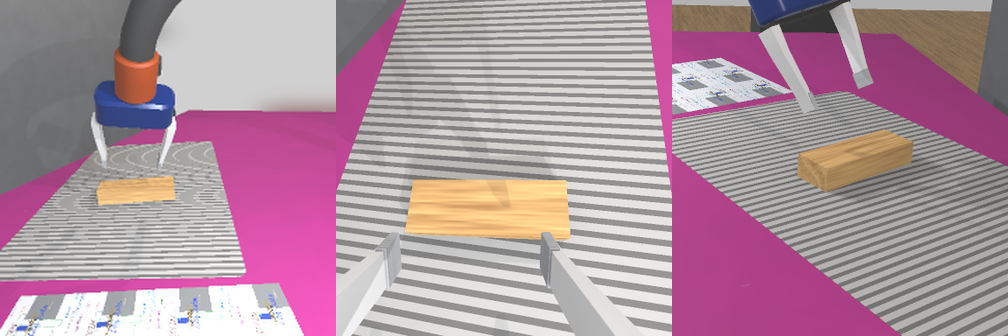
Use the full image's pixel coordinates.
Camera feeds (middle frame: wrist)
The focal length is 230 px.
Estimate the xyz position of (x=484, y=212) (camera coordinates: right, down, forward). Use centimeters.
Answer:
(-1.8, 3.9, 20.1)

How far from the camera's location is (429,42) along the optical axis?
1.046 ft

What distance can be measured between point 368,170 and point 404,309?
0.493ft

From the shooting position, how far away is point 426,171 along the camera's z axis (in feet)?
0.817

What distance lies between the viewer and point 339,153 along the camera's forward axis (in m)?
0.266

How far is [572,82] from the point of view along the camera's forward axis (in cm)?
27.6

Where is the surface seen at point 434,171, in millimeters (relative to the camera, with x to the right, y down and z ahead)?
(-77, 3, 249)

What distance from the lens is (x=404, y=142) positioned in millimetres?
265

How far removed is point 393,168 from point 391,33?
21.9 centimetres

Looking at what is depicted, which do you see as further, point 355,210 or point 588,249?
point 355,210

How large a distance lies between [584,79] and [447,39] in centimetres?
19.3

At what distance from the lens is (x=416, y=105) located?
0.282 meters

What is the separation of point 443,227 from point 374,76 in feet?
0.793

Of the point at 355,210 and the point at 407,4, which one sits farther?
the point at 407,4

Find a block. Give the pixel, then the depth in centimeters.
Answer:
(489,208), 20.1 centimeters

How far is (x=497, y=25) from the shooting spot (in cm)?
31.9

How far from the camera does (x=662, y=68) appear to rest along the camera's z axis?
0.900 feet
